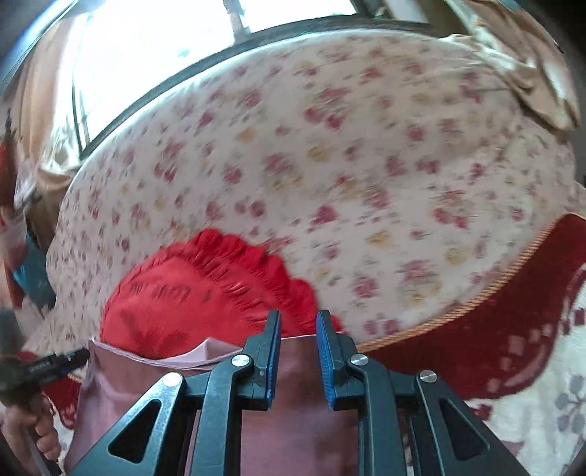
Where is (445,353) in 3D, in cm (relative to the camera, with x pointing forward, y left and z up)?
(19.6, -16.8, -10.6)

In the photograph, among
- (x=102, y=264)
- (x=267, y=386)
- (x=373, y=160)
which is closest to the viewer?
(x=267, y=386)

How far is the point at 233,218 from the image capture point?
12.04 inches

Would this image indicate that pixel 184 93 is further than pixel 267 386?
Yes

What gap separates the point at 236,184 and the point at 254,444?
0.30 metres

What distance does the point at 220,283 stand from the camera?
0.739 feet

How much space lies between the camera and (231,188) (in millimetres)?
298

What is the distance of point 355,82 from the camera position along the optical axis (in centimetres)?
23.8

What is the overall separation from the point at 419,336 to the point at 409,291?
54mm

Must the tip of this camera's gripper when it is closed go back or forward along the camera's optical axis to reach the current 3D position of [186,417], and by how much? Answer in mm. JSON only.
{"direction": "back", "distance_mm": 76}

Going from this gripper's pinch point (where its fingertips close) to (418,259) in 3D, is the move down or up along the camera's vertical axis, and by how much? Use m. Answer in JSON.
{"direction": "up", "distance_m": 0.037}

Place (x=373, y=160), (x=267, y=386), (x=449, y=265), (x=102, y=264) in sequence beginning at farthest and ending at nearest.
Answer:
(x=102, y=264) > (x=373, y=160) > (x=449, y=265) > (x=267, y=386)

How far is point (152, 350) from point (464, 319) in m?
0.35

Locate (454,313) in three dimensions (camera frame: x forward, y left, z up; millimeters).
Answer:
(215, -190, -64)

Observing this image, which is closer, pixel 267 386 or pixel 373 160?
pixel 267 386

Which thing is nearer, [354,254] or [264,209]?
[354,254]

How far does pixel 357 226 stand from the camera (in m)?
0.28

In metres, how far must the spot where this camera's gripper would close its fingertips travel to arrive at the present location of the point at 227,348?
0.09

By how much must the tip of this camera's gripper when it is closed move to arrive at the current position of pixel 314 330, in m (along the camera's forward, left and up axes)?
(0.100, -0.019, -0.038)

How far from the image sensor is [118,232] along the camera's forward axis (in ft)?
1.10

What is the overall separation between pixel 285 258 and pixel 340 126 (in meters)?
0.19

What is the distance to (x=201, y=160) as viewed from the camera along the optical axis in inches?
11.59

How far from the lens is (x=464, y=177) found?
0.26 m

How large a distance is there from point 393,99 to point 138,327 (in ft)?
1.44

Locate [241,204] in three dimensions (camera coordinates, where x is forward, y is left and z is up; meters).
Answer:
(0.301, 0.073, 0.076)

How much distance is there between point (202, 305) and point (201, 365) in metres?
0.06

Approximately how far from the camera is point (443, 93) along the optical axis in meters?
0.21
